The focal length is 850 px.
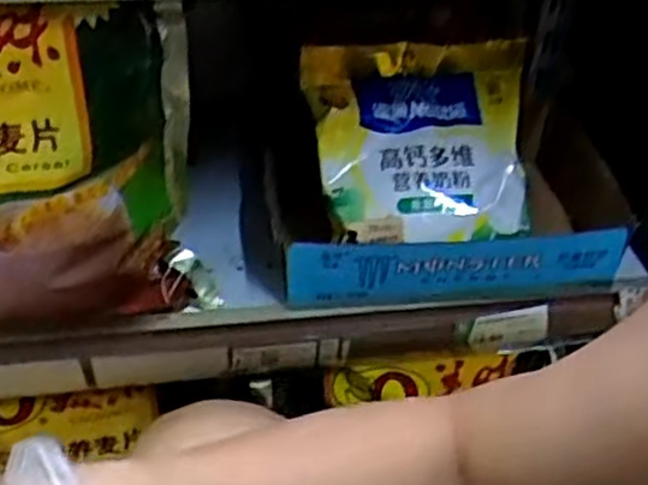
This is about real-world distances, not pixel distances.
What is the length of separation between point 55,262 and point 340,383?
251mm

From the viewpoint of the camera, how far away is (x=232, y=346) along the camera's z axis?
0.592m

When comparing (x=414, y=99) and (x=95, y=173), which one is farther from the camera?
(x=414, y=99)

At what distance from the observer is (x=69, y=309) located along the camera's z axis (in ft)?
1.780

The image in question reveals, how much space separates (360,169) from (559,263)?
157 millimetres

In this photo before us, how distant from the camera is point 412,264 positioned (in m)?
0.584

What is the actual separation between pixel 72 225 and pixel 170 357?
0.139m

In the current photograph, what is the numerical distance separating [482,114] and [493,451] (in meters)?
0.314

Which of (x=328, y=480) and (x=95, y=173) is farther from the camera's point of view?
(x=95, y=173)

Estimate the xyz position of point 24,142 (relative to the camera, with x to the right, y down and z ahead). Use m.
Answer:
(-0.161, -0.054, 0.465)

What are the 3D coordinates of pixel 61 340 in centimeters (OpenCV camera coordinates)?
(-17.7, 6.6, 58.1)

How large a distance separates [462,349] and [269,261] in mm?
160

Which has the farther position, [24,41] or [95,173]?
[95,173]

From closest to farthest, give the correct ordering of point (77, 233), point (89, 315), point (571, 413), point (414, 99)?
point (571, 413)
point (77, 233)
point (89, 315)
point (414, 99)

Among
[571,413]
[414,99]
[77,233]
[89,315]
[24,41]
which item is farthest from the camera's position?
[414,99]

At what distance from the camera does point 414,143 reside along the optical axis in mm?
602

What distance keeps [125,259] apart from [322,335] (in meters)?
0.150

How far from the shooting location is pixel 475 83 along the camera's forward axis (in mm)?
630

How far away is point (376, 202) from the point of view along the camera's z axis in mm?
585

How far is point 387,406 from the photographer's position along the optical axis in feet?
1.340

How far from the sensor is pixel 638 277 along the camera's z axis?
620 millimetres

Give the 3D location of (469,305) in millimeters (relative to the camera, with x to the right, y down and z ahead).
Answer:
(106, 46, 616)

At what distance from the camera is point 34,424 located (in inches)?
24.83
